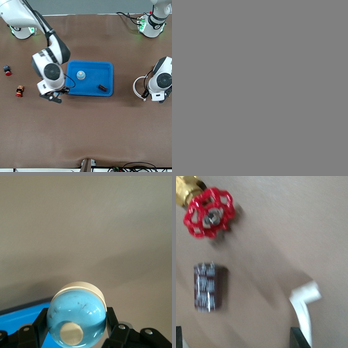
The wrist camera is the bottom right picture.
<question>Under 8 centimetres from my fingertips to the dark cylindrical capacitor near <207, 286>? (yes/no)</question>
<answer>Yes</answer>
